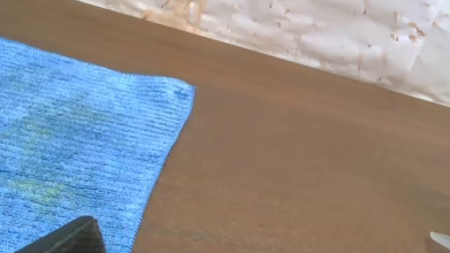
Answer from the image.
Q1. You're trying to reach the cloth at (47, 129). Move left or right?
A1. Left.

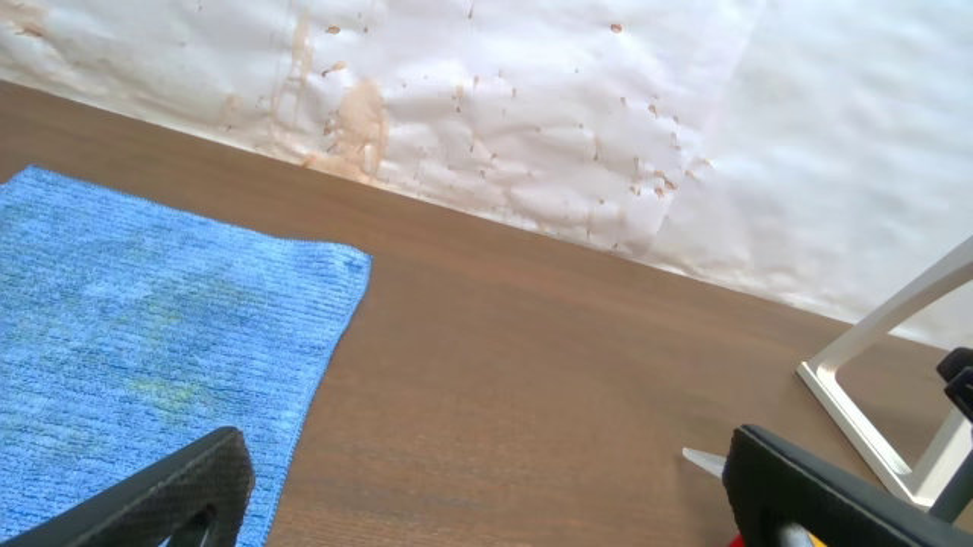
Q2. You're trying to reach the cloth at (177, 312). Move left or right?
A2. Left.

